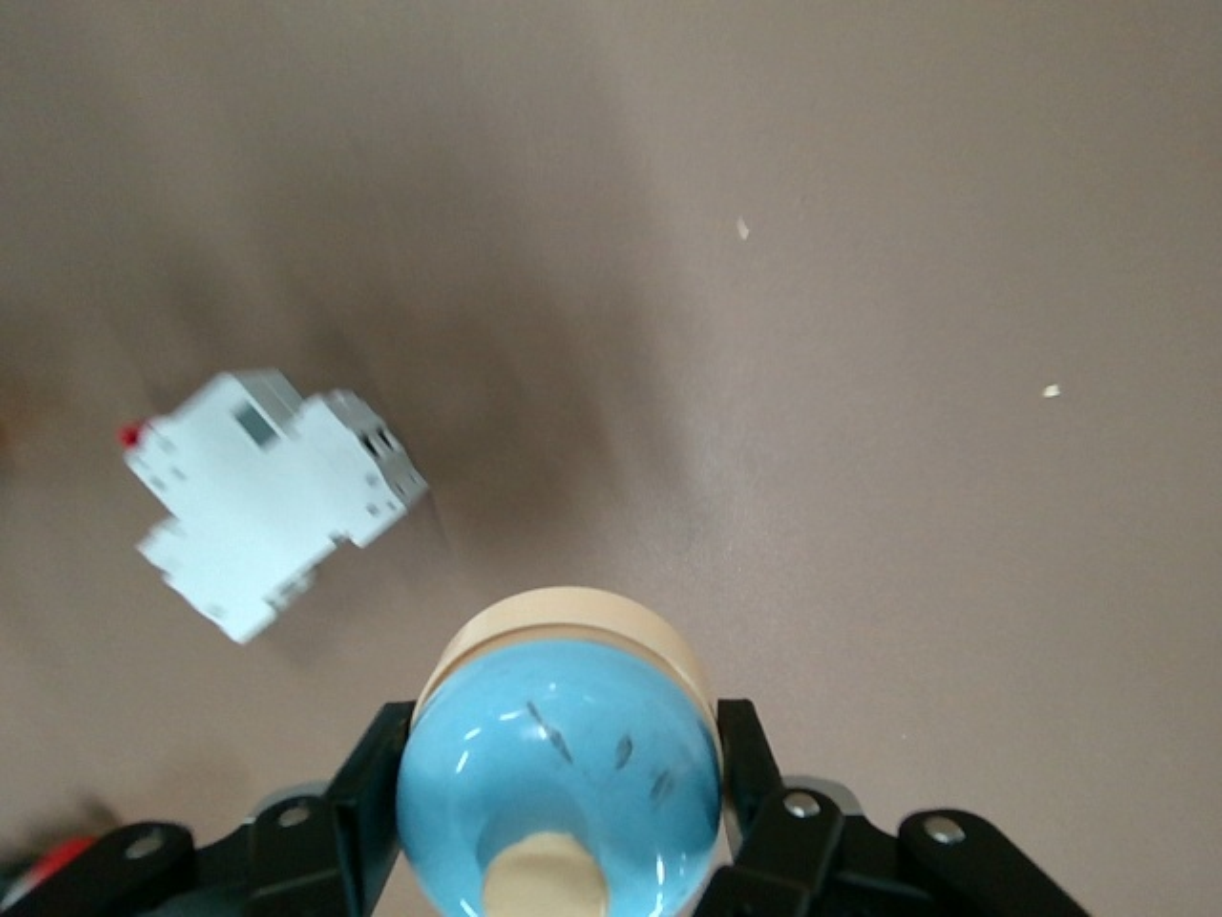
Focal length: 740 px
[request] What does the white switch block measure across?
a: 0.082 meters
b: 0.040 meters
[reply] a
[request] Find the distance between the white switch block and the camera.
a: 0.086 meters
b: 0.140 meters
c: 0.053 meters
d: 0.228 meters
[reply] d
